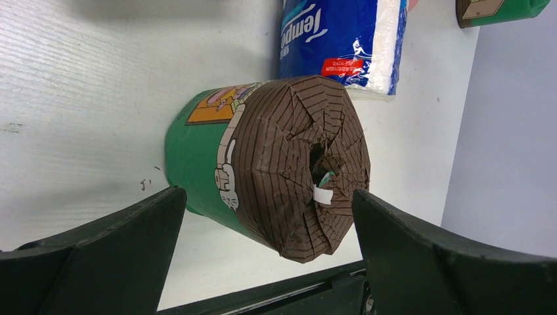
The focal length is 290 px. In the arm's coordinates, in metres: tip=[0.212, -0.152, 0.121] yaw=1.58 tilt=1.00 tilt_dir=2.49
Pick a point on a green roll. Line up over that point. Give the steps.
Green roll: at (276, 164)
Spot straight below the gripper: (267, 193)
Offset right in the image: about 0.003 m
Offset up in the image: about 0.016 m
Image right, in the arm's axes = (cos(yaw), sin(yaw)) = (cos(1.58), sin(1.58)) = (-0.009, 1.000)
Image up, in the arm's axes = (-sin(yaw), cos(yaw)) = (-1.000, -0.009)
Move = offset right * image right + offset up * image up = 0.003 * (-0.009, 1.000) + 0.016 * (-1.000, -0.009) = (-0.016, 0.003) m
Target = tip + move = (0.212, -0.152) + (-0.016, 0.003) = (0.196, -0.149) m
Length of the move = sqrt((-0.016)^2 + 0.003^2) = 0.016 m
Lined up before moving (within 0.02 m)? 0.016 < 0.02, so yes
